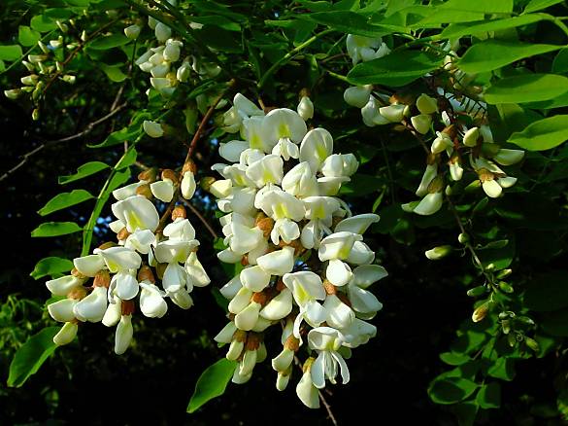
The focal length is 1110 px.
Prompt: Width of the white flower cluster seen at column 291, row 248 greater than 40 millimeters?
Response: yes

Prompt: How long is the green leaflet seen at column 499, row 54 from one end to the other?
Response: approx. 39 millimeters

Prompt: Depth-wise, the white flower seen at column 307, row 298 or the thin twig seen at column 200, row 217: which comes first?
Response: the white flower

